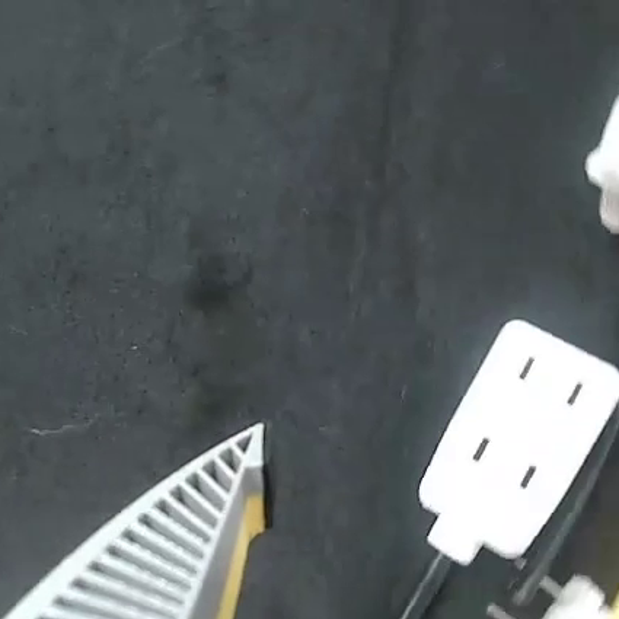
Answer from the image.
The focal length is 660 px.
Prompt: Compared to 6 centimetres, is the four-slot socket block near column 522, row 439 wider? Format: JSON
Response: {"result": false}

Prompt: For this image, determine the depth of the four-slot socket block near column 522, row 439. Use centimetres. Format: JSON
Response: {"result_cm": 15.4}

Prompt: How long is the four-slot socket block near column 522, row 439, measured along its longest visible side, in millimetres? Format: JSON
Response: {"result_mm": 60}

